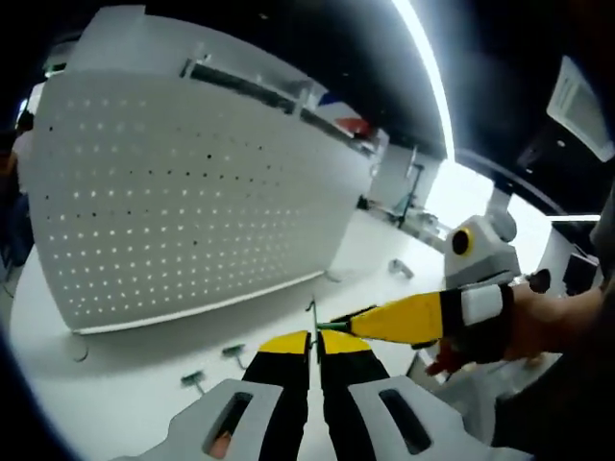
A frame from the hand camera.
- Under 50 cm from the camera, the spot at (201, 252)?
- yes
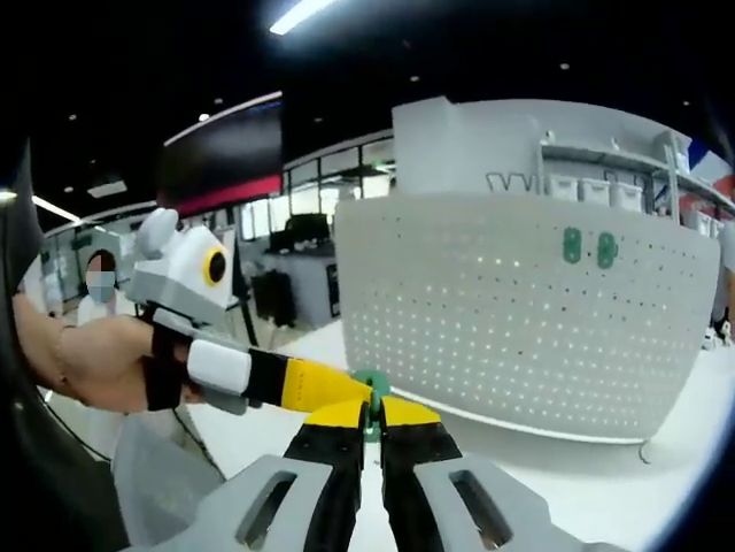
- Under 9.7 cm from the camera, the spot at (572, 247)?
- no
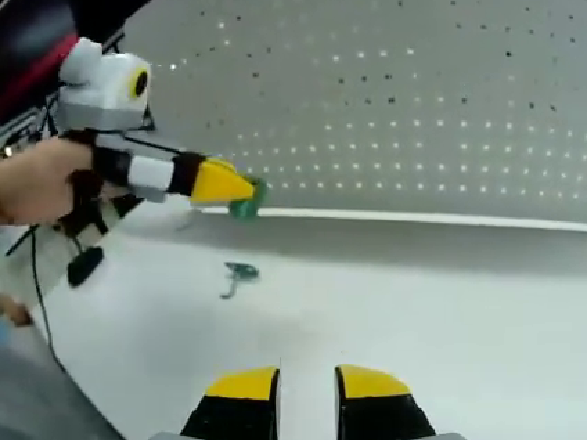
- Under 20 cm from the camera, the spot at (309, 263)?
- no
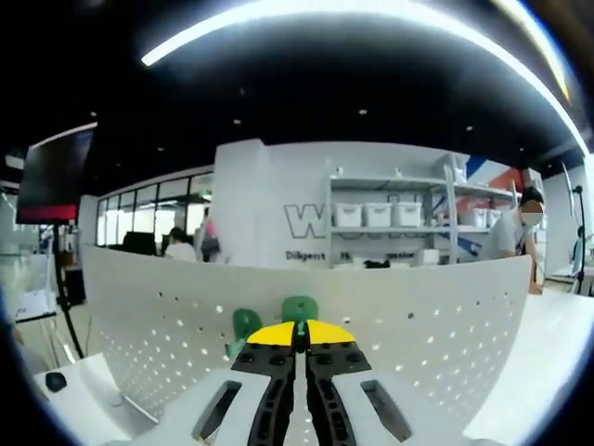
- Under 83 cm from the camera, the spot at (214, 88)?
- no
